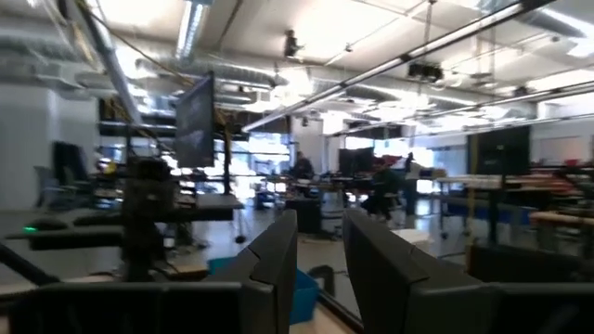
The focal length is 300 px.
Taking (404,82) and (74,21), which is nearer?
(74,21)

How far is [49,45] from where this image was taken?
356.9 centimetres

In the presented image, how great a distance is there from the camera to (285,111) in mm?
5447

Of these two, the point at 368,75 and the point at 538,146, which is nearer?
the point at 368,75

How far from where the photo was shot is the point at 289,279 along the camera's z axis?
0.08 meters

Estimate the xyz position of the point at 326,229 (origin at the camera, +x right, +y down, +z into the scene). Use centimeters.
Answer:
(49.3, 95.4, 471.9)

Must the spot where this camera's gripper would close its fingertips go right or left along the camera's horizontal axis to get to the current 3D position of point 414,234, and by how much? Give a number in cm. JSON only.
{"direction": "right", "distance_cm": 94.1}

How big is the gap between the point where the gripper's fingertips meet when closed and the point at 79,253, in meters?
1.23

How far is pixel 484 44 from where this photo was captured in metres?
3.77

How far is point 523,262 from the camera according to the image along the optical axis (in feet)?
6.32

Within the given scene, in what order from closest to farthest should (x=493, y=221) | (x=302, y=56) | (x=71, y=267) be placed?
1. (x=71, y=267)
2. (x=493, y=221)
3. (x=302, y=56)

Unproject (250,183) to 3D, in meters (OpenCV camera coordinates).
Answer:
(-0.773, 0.249, 5.212)

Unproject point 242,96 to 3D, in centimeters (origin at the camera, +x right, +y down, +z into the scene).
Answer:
(-89.8, -125.5, 518.2)

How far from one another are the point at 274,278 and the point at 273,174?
5.22 meters

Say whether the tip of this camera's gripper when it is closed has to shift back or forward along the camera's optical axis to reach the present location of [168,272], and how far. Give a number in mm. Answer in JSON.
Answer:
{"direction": "forward", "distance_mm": 624}

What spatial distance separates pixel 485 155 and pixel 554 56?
260.4cm

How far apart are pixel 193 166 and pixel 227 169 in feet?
1.18

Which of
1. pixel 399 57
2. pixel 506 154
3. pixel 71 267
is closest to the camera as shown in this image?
pixel 71 267

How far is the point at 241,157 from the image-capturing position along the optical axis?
5255 millimetres

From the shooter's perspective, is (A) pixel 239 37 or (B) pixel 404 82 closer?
(A) pixel 239 37

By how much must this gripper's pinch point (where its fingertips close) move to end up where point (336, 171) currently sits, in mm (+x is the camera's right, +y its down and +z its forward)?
(712, 22, 5117)

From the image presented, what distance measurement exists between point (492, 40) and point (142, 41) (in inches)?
173.88

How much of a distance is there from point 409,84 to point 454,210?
2.21 metres

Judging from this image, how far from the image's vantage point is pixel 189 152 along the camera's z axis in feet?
4.39

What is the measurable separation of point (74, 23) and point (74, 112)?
1.74m

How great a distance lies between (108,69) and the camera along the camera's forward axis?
376.5cm

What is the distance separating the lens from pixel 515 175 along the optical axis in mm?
2443
